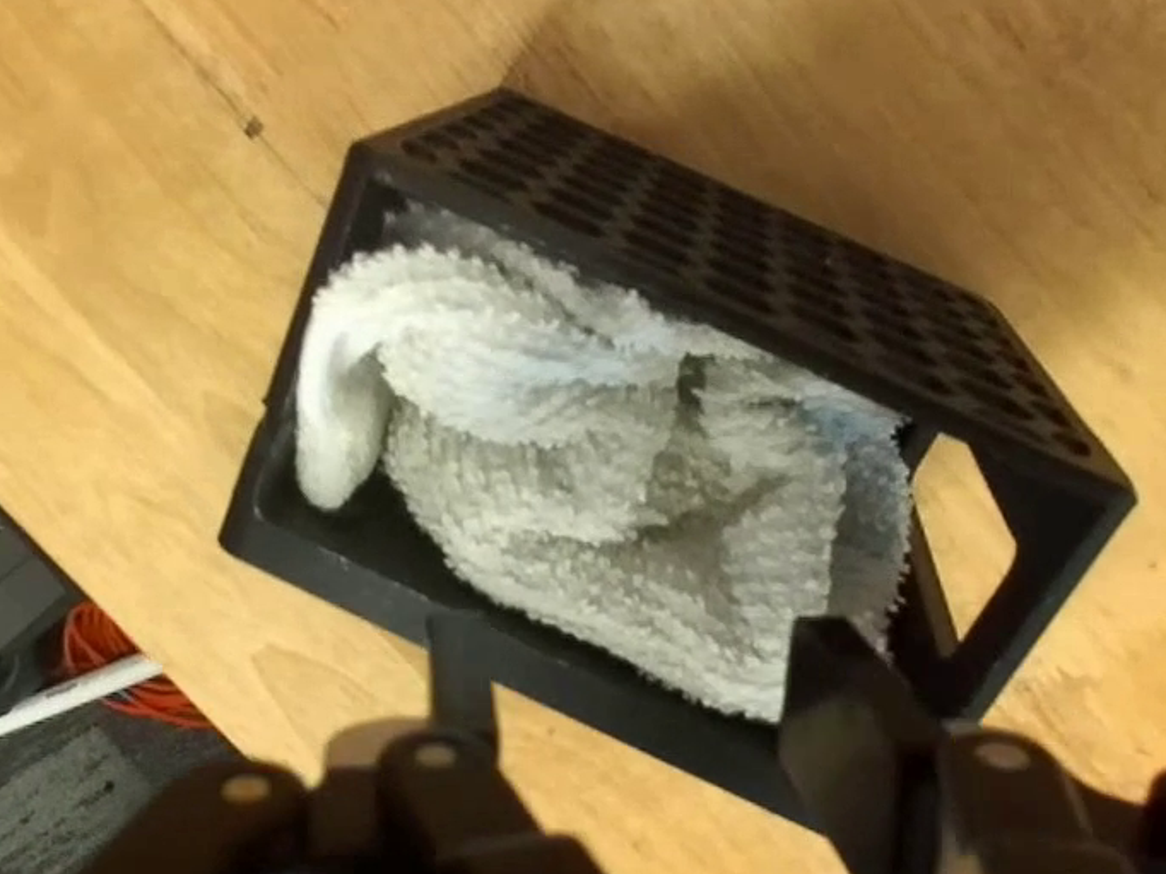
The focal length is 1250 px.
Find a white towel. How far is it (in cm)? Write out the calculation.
Position in the image: (655, 484)
Opposite edges: (528, 614), (671, 319)
Size in the image = √((671 - 528)² + (614 - 319)²) = 328 px
Physical size ≈ 5.9 cm
Distance from the camera = focal length × physical size / size in the image = 1250 × 5.9 / 328 = 22.5 cm
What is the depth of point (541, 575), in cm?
22.5
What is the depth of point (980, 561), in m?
0.335
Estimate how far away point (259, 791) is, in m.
0.117
